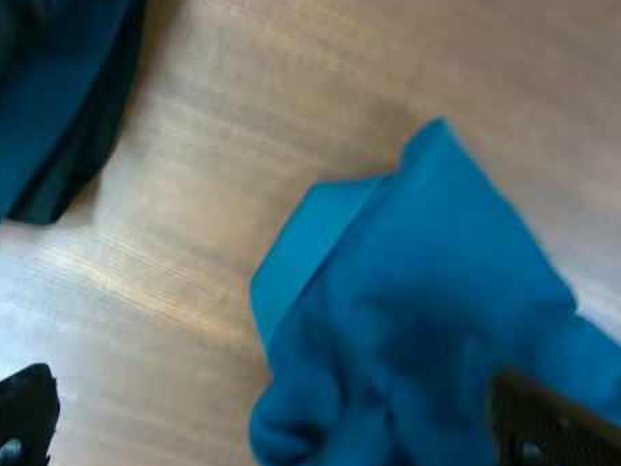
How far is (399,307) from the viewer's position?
31.0 centimetres

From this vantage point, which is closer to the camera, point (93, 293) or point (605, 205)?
point (93, 293)

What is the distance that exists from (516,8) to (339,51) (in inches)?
5.11

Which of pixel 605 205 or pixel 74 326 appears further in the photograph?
pixel 605 205

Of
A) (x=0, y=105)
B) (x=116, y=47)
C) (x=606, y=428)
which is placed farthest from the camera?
(x=116, y=47)

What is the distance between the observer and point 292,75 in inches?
11.40

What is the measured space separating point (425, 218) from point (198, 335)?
6.79 inches

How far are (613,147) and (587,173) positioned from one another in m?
0.027

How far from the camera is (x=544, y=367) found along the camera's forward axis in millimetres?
338

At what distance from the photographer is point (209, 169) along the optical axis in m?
0.285

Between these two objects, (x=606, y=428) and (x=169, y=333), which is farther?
(x=169, y=333)

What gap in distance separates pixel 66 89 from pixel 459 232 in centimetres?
25.7

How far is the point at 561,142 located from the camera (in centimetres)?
33.2

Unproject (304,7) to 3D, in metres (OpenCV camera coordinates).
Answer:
(-0.004, -0.147, 0.287)

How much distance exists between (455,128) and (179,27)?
7.76 inches

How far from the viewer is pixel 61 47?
21.3cm

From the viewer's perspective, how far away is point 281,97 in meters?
0.290

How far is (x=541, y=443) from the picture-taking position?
0.266 ft

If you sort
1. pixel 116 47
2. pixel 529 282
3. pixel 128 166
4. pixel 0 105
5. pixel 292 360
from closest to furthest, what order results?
pixel 0 105, pixel 116 47, pixel 128 166, pixel 292 360, pixel 529 282

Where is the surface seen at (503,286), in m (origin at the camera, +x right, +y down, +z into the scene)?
(0.135, 0.038, 0.322)

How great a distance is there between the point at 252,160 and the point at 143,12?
0.359 ft

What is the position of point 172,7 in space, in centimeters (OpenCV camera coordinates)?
(-8.7, -14.2, 27.1)

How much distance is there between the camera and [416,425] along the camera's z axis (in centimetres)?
31.0
